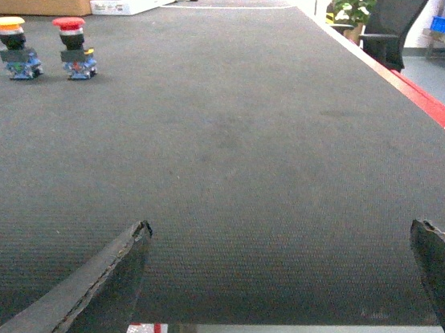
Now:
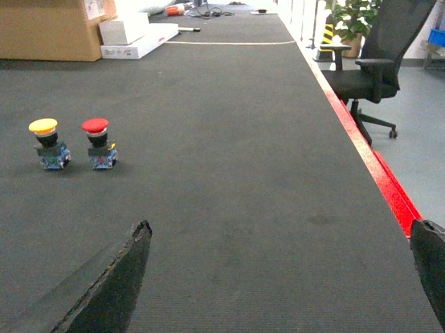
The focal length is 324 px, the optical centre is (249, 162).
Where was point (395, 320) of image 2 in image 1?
[441, 193]
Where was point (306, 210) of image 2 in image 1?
[317, 108]
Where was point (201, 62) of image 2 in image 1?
[197, 17]
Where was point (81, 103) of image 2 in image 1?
hidden
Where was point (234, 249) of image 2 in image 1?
[231, 134]
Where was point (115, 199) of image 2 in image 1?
[89, 99]
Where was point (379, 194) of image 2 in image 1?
[402, 96]
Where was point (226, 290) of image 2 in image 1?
[220, 166]
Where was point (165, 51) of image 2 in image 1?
[159, 12]
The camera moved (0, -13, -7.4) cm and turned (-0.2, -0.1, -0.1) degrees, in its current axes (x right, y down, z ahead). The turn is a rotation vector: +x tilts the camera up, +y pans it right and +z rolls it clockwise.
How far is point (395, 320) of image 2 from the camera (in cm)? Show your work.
Match in image 1: (441, 193)
Lens distortion: small
With the camera's turn undone = (441, 193) rotated by (0.2, 0.1, 0.1) degrees = (442, 192)
Parallax in y = 192 - 320 = -128 px
Pixels from centre = 192 - 162 = 30 px
Depth = (focal length * move down - pixels from centre * move ahead) / parallax = (324 * (-13) - 30 * (-7.4)) / (-128) = (-4212 - (-222)) / (-128) = -3990 / (-128) = 31.2 cm
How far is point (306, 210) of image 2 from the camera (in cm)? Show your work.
Match in image 1: (317, 108)
Lens distortion: small
With the camera's turn undone = (317, 108) rotated by (0.2, 0.1, 0.1) degrees = (318, 107)
Parallax in y = 107 - 210 = -103 px
Pixels from centre = 107 - 162 = -55 px
Depth = (focal length * move down - pixels from centre * move ahead) / parallax = (324 * (-13) - (-55) * (-7.4)) / (-103) = (-4212 - 407) / (-103) = -4619 / (-103) = 44.8 cm
